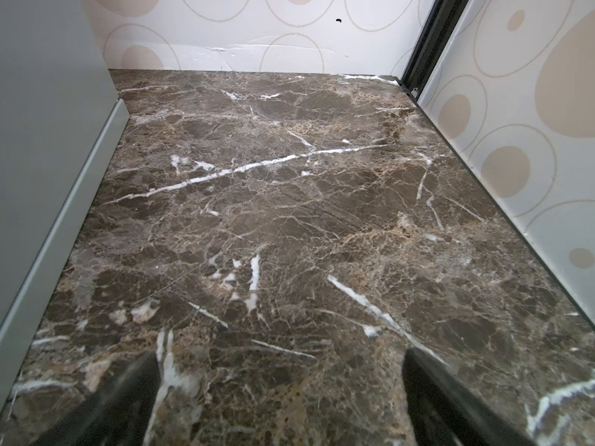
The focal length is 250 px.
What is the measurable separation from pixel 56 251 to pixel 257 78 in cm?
29.4

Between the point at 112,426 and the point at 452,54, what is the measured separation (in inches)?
20.18

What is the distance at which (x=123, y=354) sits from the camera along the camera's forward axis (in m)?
0.14

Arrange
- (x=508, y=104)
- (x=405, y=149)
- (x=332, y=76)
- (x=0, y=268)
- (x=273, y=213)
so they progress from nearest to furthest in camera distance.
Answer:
(x=0, y=268) < (x=273, y=213) < (x=405, y=149) < (x=508, y=104) < (x=332, y=76)

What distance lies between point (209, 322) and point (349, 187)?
16.2cm

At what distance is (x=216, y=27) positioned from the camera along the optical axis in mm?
340

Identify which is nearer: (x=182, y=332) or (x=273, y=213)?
(x=182, y=332)

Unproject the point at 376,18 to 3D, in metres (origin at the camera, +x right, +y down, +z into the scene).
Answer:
(0.113, -0.280, 0.371)

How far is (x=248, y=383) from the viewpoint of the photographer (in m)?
0.14

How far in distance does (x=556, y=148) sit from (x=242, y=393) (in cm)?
36.0

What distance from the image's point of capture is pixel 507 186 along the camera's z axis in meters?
0.32

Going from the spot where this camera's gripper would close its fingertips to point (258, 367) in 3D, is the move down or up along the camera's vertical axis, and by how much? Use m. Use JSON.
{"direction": "down", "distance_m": 0.029}

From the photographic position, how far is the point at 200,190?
0.21 m

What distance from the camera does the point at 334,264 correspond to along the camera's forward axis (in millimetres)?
190

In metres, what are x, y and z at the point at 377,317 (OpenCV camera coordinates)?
(0.052, 0.059, 0.172)

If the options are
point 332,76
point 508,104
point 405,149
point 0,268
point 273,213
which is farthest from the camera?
point 332,76

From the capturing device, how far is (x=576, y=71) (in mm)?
254

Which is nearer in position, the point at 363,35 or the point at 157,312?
the point at 157,312

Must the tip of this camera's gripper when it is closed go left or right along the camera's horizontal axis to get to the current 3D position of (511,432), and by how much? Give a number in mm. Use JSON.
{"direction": "right", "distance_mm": 58}

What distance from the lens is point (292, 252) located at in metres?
0.19

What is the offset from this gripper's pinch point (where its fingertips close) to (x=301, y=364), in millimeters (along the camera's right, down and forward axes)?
(9, 28, 54)

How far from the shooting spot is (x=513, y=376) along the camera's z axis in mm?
164

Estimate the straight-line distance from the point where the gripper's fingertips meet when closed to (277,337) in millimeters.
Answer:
63

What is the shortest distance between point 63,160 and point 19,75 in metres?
0.05

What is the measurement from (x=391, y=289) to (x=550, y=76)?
280 mm

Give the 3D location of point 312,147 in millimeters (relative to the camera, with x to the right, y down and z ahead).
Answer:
(15, -75, 268)
